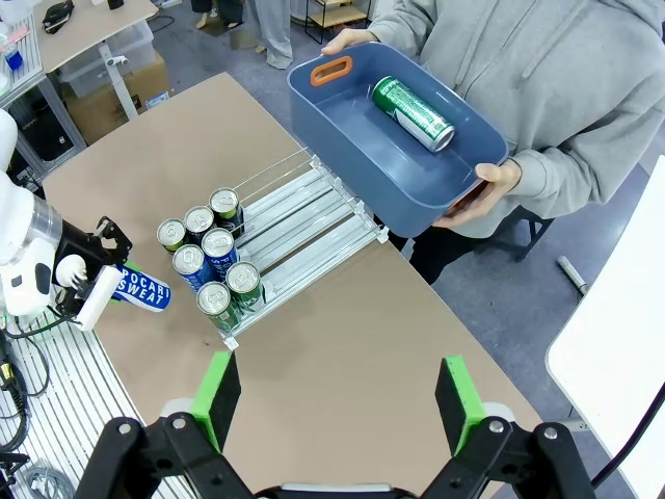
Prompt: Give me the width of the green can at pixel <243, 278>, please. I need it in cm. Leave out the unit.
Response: 4.7

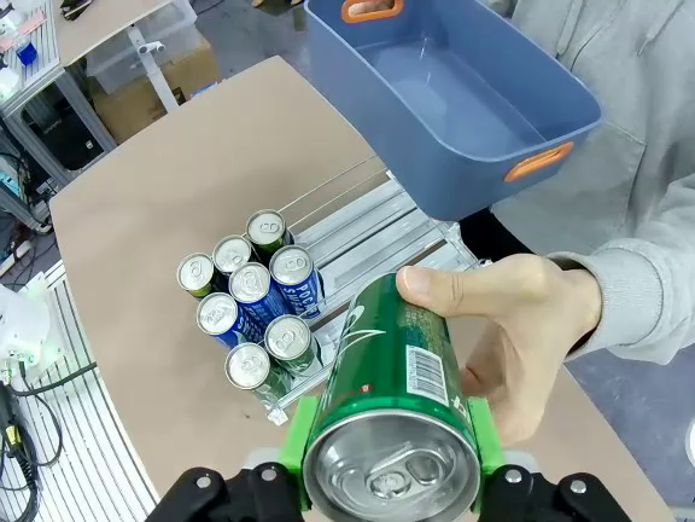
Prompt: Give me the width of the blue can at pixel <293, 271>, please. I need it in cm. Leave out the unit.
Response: 4.9

